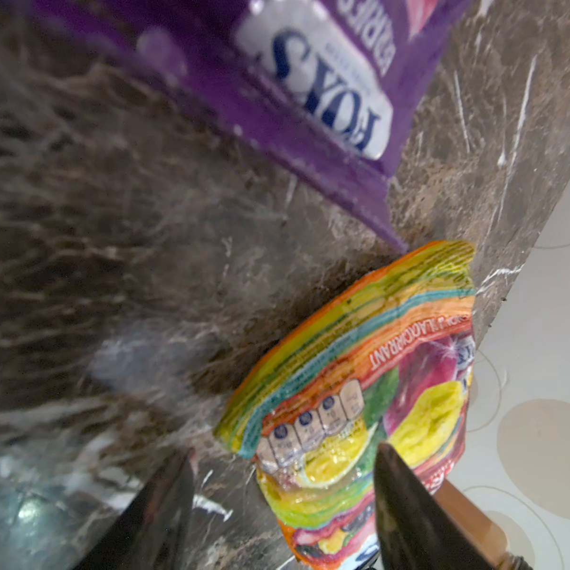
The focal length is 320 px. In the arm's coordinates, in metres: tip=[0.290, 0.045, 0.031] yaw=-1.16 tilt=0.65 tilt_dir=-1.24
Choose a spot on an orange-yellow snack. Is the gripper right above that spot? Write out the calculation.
Orange-yellow snack: at (361, 394)
Going straight down, the gripper lands at: (279, 464)
Offset right in the image ≈ 0.031 m
Offset up in the image ≈ 0.011 m
Image right, in the arm's axes = (cos(yaw), sin(yaw)) = (cos(-1.16), sin(-1.16)) = (0.399, -0.917)
Image up, in the arm's axes = (-sin(yaw), cos(yaw)) = (0.917, 0.399)
Move = offset right · image right + offset up · image up = 0.031 · (0.399, -0.917) + 0.011 · (0.917, 0.399) = (0.022, -0.024) m
Goal = tip + move = (0.290, 0.045) + (0.022, -0.024) = (0.312, 0.021) m
Distance to move = √(0.022² + (-0.024)²) = 0.033 m
Lined up (within 0.02 m)? 0.033 ≥ 0.02, so no
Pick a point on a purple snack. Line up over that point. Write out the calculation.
Purple snack: at (272, 74)
Going straight down, the gripper lands at: (279, 464)
Offset right in the image ≈ 0.000 m
Offset up in the image ≈ 0.093 m
Image right, in the arm's axes = (cos(yaw), sin(yaw)) = (cos(-1.16), sin(-1.16)) = (0.399, -0.917)
Image up, in the arm's axes = (-sin(yaw), cos(yaw)) = (0.917, 0.399)
Move = offset right · image right + offset up · image up = 0.000 · (0.399, -0.917) + 0.093 · (0.917, 0.399) = (0.085, 0.037) m
Goal = tip + move = (0.290, 0.045) + (0.085, 0.037) = (0.375, 0.082) m
Distance to move = √(0.085² + 0.037²) = 0.093 m
Lined up to begin with (within 0.02 m)? 0.093 ≥ 0.02, so no
